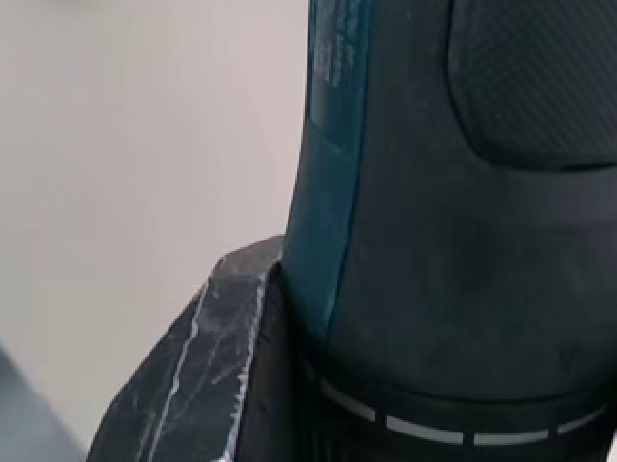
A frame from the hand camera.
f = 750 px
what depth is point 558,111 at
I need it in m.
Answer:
0.060
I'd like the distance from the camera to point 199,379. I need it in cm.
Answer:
6.7
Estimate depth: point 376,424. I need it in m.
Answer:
0.075
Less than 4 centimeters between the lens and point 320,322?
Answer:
No
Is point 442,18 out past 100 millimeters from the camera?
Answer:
No
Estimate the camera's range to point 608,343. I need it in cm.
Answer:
7.2
